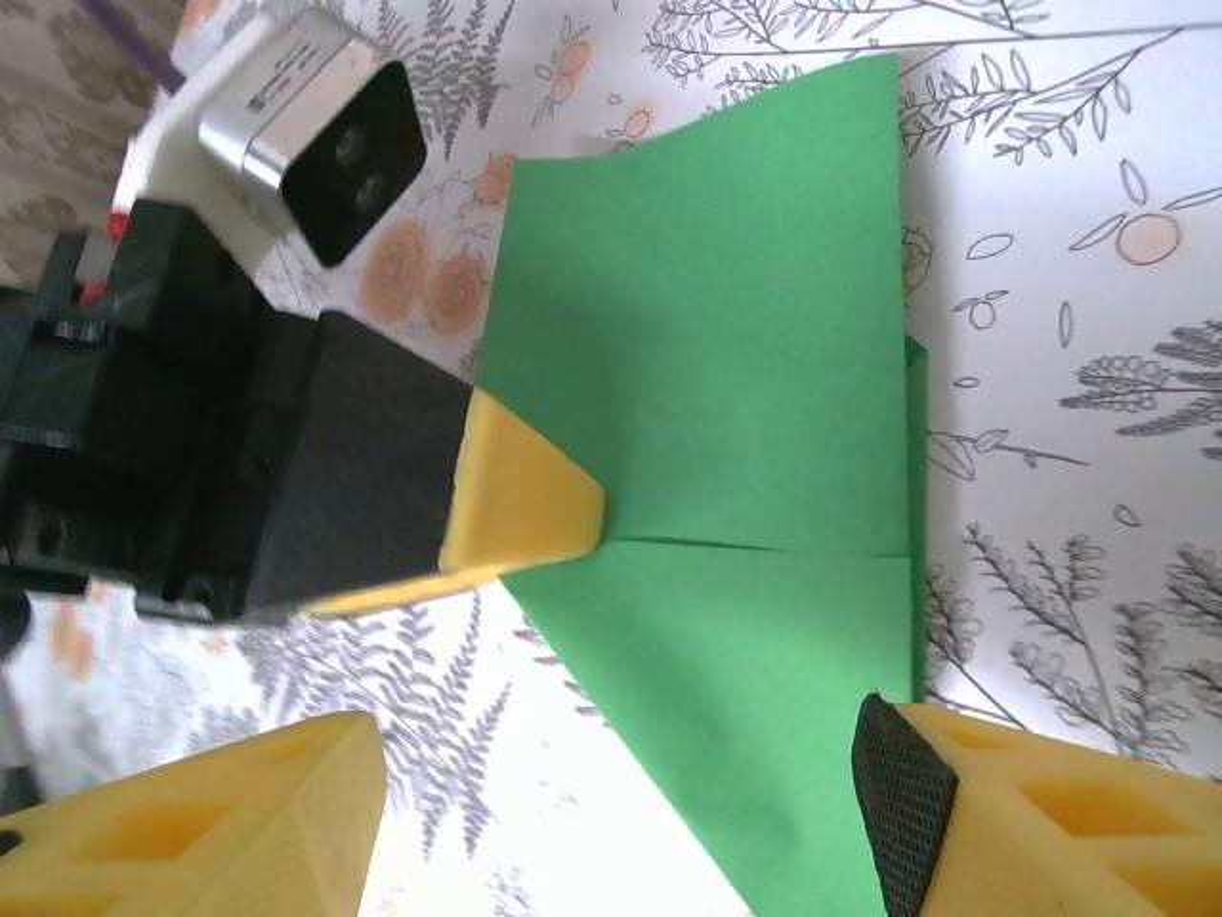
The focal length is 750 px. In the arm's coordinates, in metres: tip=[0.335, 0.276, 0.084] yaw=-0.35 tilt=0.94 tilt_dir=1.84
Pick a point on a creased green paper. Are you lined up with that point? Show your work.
Creased green paper: at (697, 314)
Spot straight below the gripper: (831, 714)
Gap right in the picture ≈ -0.021 m
Gap up in the picture ≈ 0.088 m
Picture right, in the arm's axes = (cos(yaw), sin(yaw)) = (cos(-0.35), sin(-0.35)) = (0.939, -0.343)
Picture up, in the arm's axes = (-sin(yaw), cos(yaw)) = (0.343, 0.939)
Move = gap right × picture right + gap up × picture up = -0.021 × (0.939, -0.343) + 0.088 × (0.343, 0.939) = (0.010, 0.090) m
Goal = tip + move = (0.335, 0.276) + (0.010, 0.090) = (0.345, 0.366) m
Length of the move = √(0.010² + 0.090²) = 0.091 m
Lined up (within 0.02 m)? 0.091 ≥ 0.02, so no
